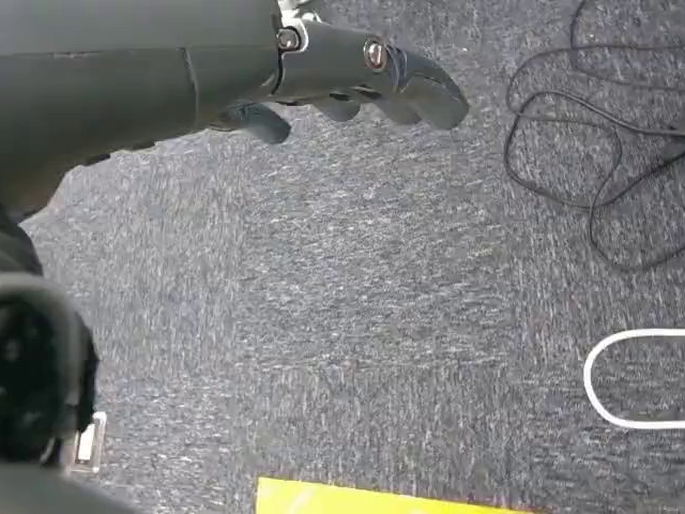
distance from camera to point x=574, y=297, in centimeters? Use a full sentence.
Point x=574, y=297 is at a depth of 50.2 centimeters.

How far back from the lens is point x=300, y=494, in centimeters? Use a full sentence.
From the viewpoint of this photo, point x=300, y=494 is 60.3 centimeters away.

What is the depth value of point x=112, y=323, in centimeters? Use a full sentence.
Measured from the camera, point x=112, y=323 is 93.1 centimeters away.

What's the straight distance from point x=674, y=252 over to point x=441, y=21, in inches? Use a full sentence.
Measured in 3D, the distance from point x=674, y=252 to point x=441, y=21 is 19.1 inches.

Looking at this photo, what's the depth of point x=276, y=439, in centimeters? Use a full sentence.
Looking through the camera, point x=276, y=439 is about 64.7 centimeters away.

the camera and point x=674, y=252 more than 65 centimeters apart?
no

